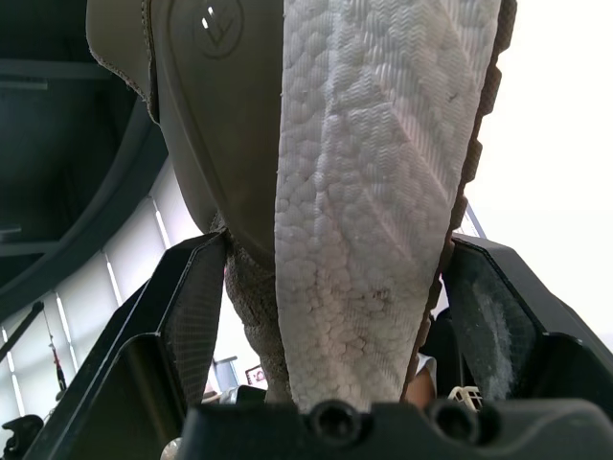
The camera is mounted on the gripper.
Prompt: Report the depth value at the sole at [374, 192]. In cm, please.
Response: 7.3

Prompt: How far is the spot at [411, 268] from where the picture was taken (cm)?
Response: 8.5

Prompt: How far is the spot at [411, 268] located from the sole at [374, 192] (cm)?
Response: 2.3

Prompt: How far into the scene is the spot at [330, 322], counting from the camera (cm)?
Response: 8.8

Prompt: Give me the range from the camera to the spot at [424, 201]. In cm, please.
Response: 7.8

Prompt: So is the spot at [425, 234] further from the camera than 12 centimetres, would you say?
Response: Nope

